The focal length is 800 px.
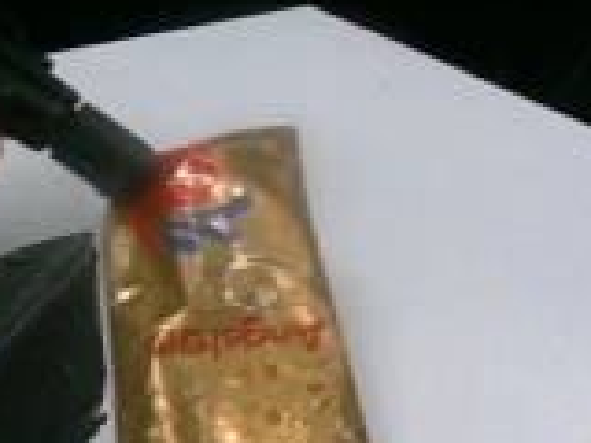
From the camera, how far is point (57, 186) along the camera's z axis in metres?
0.468

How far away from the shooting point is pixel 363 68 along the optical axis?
66.3 cm

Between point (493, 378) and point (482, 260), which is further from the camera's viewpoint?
point (482, 260)

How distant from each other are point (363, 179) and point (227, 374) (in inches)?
9.26

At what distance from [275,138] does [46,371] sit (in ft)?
0.892

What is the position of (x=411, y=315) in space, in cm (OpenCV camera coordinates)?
(5.7, 4.6, 38.5)

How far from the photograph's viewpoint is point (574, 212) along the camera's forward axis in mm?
484

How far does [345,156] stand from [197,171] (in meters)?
0.210

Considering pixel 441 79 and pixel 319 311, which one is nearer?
pixel 319 311

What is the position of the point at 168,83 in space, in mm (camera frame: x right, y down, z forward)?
(-95, -104, 610)

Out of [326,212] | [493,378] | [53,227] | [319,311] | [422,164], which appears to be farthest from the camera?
[422,164]

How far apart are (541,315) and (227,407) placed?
0.601 feet

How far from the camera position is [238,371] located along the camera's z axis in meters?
0.290

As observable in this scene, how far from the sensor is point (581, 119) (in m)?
1.733

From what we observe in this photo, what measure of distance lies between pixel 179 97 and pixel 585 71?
130.2cm

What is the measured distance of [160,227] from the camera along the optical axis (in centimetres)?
31.8

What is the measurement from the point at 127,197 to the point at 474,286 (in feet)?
0.602

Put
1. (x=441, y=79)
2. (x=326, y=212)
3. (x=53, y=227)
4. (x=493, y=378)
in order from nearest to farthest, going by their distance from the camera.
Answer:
(x=493, y=378) < (x=53, y=227) < (x=326, y=212) < (x=441, y=79)

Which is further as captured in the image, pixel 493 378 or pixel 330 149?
pixel 330 149

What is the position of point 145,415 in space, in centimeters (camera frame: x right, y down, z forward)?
(-5.2, 6.8, 28.2)

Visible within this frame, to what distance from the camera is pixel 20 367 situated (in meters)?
0.077

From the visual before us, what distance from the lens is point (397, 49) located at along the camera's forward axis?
70.4cm

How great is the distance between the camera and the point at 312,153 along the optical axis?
20.77 inches
